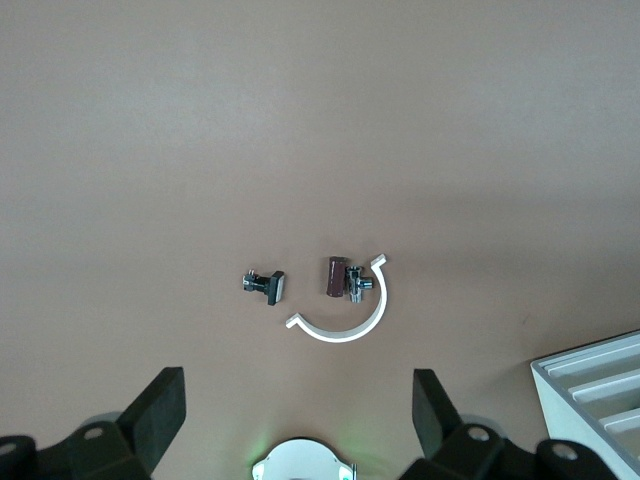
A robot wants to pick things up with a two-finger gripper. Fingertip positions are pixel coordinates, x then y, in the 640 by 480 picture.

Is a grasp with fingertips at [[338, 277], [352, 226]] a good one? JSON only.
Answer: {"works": false, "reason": "finger_hits_object"}

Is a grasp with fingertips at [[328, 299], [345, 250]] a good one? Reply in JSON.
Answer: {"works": true}

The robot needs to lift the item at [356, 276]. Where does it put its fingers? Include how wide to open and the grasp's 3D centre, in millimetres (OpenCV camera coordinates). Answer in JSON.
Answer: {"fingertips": [[335, 300], [356, 257]], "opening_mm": 82, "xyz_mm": [37, 58, 636]}

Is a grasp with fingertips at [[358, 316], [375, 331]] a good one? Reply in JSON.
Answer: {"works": true}

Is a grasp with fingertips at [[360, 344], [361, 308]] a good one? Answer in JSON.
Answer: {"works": true}

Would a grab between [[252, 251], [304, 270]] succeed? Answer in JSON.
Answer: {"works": false, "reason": "misses"}

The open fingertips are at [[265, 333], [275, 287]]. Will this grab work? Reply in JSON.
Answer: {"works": false, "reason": "finger_hits_object"}

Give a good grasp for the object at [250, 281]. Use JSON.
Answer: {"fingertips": [[256, 265], [274, 309]]}

